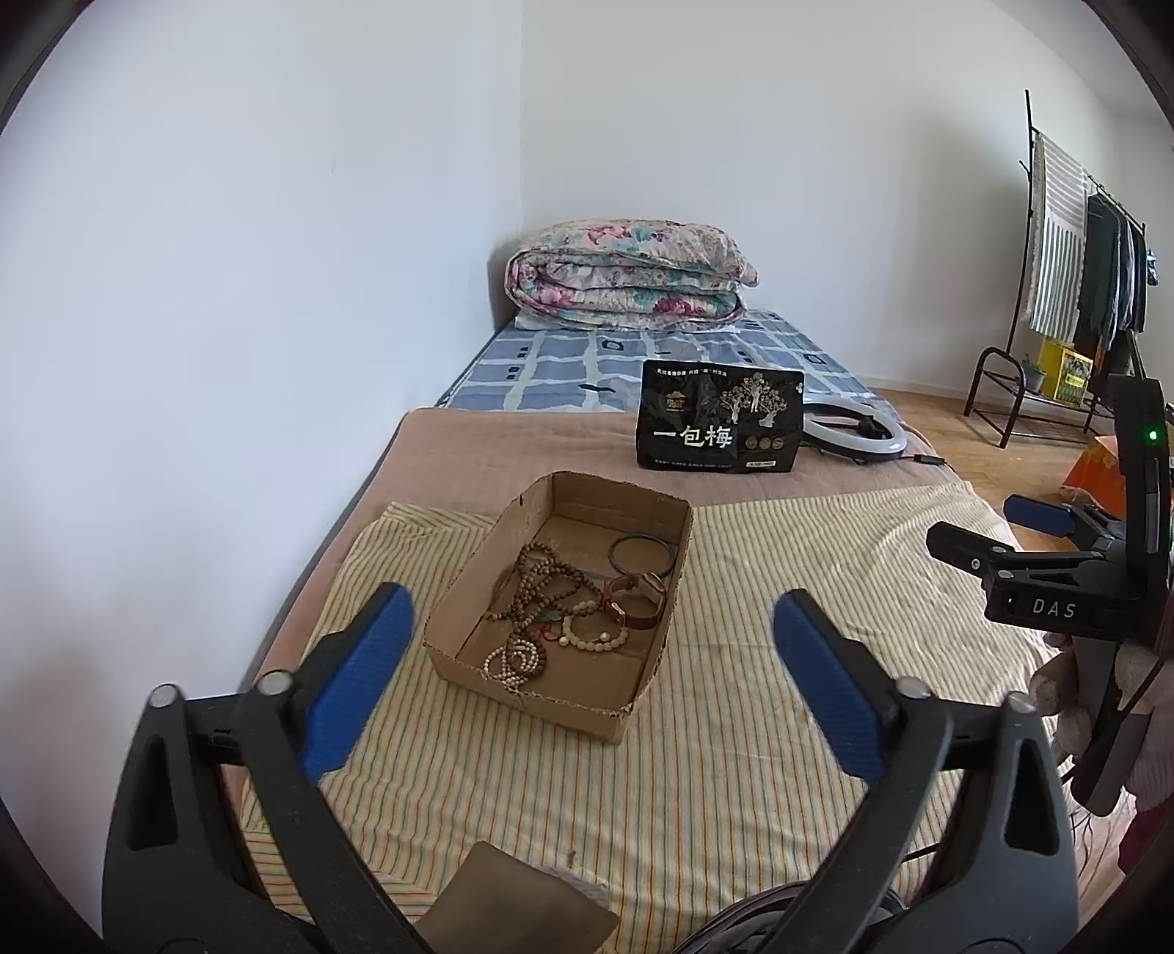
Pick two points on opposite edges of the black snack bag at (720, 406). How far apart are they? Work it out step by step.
Actual span ≈ 14.7 cm
Edge pixels: (717, 470), (723, 365)
Span in pixels = √((723 - 717)² + (470 - 365)²) = 105 px
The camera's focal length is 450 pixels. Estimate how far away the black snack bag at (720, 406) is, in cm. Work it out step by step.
Distance = focal length × actual span / span in pixels = 450 × 14.7 / 105 = 63.0 cm
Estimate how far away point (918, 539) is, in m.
0.475
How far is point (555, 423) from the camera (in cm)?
74.0
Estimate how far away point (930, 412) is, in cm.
163.2
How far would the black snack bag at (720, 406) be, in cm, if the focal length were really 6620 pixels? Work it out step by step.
Distance = focal length × actual span / span in pixels = 6620 × 14.7 / 105 = 926.8 cm
